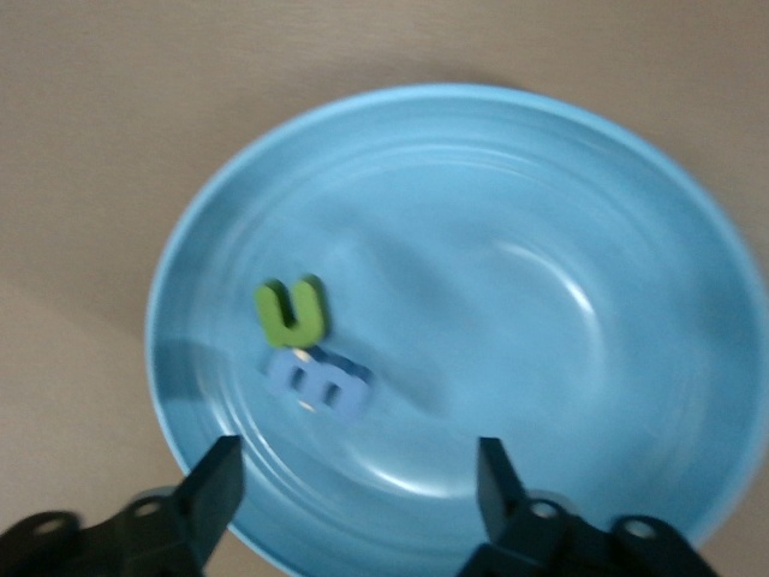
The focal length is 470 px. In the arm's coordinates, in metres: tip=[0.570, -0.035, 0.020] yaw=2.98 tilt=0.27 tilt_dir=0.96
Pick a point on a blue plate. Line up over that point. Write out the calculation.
Blue plate: pixel (541, 289)
Where the gripper would land: (368, 433)
Error right in the picture ≈ 0.061 m
Error up in the picture ≈ 0.062 m
Picture right, in the arm's axes = (cos(yaw), sin(yaw)) = (cos(2.98), sin(2.98)) = (-0.987, 0.161)
Picture up, in the arm's axes = (-sin(yaw), cos(yaw)) = (-0.161, -0.987)
Move = error right × picture right + error up × picture up = 0.061 × (-0.987, 0.161) + 0.062 × (-0.161, -0.987) = (-0.070, -0.051) m
Target = tip + move = (0.570, -0.035) + (-0.070, -0.051) = (0.500, -0.086) m
Distance to move = √((-0.070)² + (-0.051)²) = 0.087 m
Already lined up (within 0.02 m)? 0.087 ≥ 0.02, so no
